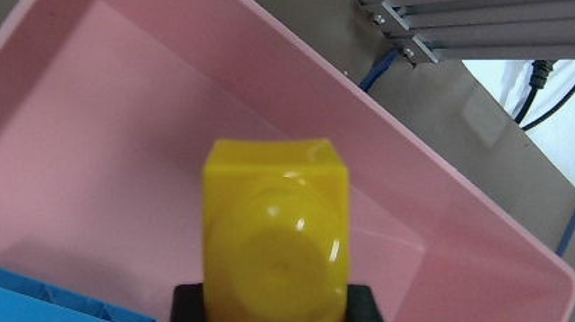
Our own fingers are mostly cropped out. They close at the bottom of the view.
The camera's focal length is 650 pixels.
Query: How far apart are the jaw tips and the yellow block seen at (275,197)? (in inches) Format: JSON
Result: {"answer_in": 1.7}
